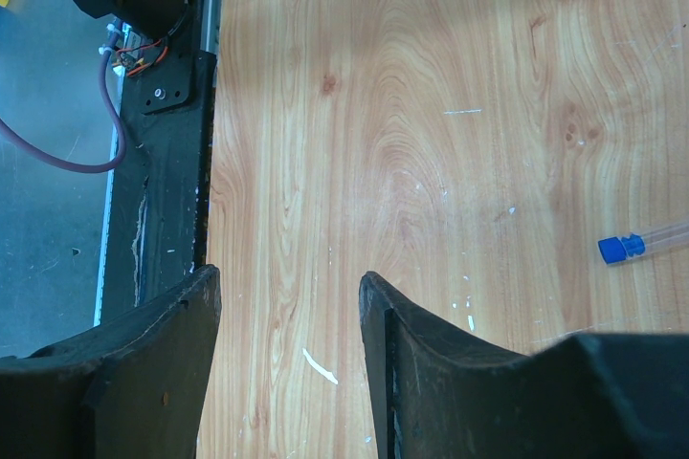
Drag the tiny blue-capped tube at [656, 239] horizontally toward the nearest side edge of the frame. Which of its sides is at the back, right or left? left
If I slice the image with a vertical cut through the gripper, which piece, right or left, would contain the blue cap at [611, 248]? right
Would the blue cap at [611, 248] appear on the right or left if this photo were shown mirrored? left
